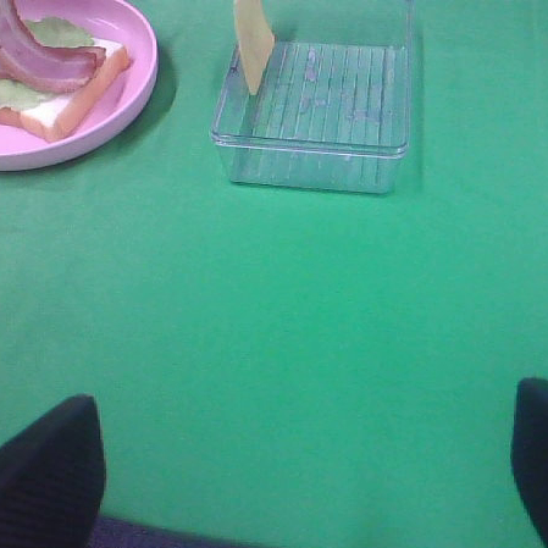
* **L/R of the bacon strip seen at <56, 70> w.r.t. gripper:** left
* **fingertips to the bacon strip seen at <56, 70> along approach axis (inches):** 16
